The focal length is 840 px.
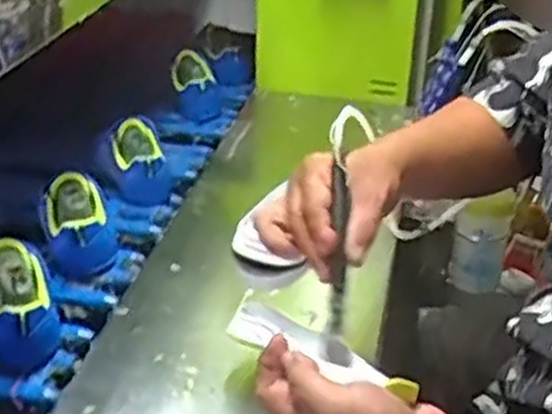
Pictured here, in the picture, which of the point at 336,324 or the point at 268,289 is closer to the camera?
the point at 336,324

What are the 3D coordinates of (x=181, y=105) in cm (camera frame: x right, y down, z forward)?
(-13.5, -14.7, 121.8)

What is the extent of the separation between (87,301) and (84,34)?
18.43 inches

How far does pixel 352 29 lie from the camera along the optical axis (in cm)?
116.2

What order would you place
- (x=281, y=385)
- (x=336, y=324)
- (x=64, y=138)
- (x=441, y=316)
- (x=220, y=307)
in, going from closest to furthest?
(x=281, y=385) < (x=336, y=324) < (x=220, y=307) < (x=441, y=316) < (x=64, y=138)

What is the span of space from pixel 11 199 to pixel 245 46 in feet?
1.427

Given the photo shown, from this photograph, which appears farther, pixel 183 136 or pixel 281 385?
pixel 183 136

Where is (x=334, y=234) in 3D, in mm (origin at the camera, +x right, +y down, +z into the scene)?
(44, 21, 633)

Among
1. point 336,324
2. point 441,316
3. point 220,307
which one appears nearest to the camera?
point 336,324

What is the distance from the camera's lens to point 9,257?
75.8 centimetres

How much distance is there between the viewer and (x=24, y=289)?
730 mm

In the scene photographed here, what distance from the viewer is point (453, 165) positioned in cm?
76.7

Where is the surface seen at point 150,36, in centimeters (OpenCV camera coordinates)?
(-18.2, -24.9, 123.4)

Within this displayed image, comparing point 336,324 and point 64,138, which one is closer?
point 336,324

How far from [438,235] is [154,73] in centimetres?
47.7

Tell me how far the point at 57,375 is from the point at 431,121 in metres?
0.394

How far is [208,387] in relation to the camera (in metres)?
0.685

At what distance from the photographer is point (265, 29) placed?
4.089 feet

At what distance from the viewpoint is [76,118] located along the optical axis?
3.822 ft

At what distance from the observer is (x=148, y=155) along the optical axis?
0.991 meters

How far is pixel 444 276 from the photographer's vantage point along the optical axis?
1.089 meters

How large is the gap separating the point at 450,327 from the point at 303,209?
0.407 m

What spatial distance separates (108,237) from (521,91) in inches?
17.59
